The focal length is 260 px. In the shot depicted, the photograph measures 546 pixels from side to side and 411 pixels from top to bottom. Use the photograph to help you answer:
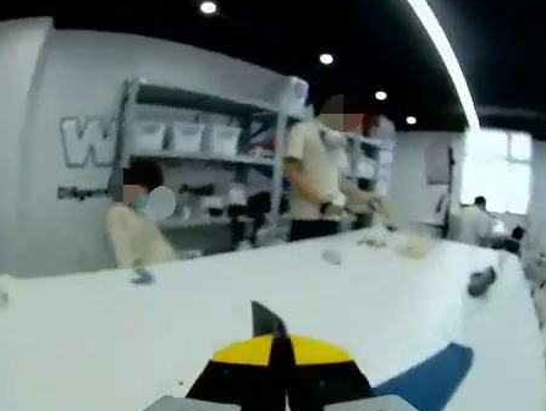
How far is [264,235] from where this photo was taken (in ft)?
6.579

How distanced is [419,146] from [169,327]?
18.676 feet

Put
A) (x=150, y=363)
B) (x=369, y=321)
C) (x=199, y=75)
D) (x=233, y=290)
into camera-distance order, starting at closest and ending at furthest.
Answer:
(x=150, y=363), (x=369, y=321), (x=233, y=290), (x=199, y=75)

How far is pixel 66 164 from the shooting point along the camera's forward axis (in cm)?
179.8

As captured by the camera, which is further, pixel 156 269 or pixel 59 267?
pixel 59 267

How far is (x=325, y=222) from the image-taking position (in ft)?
5.207

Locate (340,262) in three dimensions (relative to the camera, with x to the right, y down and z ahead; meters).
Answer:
(0.284, 0.238, 1.054)

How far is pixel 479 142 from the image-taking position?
392.8 centimetres

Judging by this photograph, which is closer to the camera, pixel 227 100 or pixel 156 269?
pixel 156 269

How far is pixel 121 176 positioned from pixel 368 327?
140.9 cm

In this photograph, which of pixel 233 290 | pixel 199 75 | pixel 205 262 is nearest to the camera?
pixel 233 290

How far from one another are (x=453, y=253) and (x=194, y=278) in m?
1.401

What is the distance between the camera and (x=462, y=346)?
16.08 inches

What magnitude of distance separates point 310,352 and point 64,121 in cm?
267.0

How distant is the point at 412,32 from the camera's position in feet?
7.326

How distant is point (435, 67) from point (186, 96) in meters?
3.455

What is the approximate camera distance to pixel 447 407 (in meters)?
0.252

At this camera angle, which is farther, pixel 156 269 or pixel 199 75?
pixel 199 75

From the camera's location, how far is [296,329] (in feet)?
1.783

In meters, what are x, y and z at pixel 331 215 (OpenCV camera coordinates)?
(0.354, 0.061, 1.544)

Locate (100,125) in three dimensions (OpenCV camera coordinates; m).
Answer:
(-1.633, -0.787, 1.991)

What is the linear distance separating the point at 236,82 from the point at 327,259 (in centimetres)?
268.2

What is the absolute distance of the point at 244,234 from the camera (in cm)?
238.4
